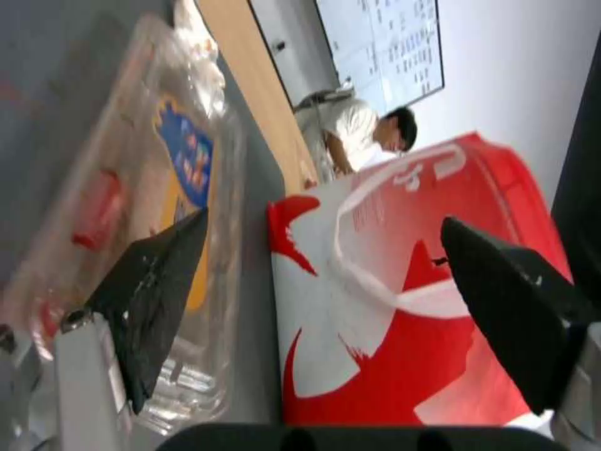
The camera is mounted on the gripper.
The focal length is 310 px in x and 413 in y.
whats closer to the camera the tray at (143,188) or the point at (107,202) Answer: the point at (107,202)
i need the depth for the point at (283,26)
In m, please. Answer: 2.552 m
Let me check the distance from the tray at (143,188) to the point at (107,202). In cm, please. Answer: 3.3 cm
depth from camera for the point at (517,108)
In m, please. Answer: 2.881 m
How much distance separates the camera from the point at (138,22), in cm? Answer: 26.5 cm
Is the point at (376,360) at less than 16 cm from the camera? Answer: no
